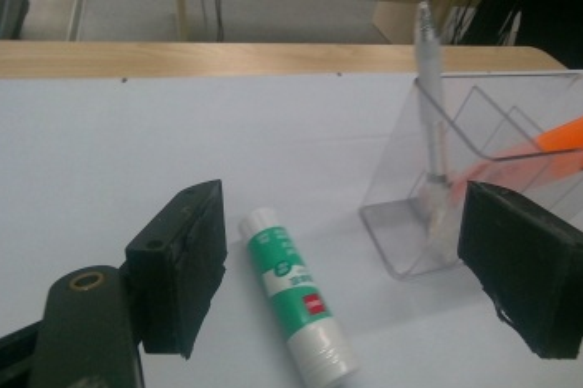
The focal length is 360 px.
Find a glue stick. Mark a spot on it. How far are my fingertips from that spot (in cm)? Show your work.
Where the fingertips would meet: at (338, 205), depth ~ 11.2 cm
Glue stick: at (320, 347), depth ~ 16.1 cm
Ahead = object depth - fingertip depth = 16.1 - 11.2 = 4.9 cm
Right of the fingertips ~ -0.4 cm
Down from the fingertips ~ 6.5 cm
Total distance = sqrt(ahead**2 + right**2 + down**2) = sqrt(4.9**2 + (-0.4)**2 + 6.5**2) = 8.1 cm
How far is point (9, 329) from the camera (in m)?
0.165
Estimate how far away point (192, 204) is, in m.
0.081
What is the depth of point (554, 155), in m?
0.156
